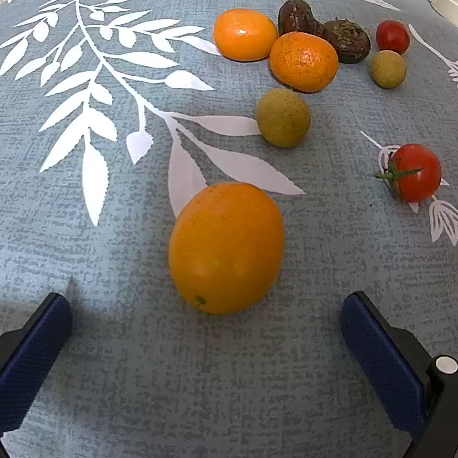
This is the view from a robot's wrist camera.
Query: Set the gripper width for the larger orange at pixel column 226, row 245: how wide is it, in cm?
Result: 3.6
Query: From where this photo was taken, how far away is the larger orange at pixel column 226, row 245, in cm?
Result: 9.2
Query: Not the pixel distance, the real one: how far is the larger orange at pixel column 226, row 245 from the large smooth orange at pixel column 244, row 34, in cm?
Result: 14.7
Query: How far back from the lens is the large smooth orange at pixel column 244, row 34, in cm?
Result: 18.2
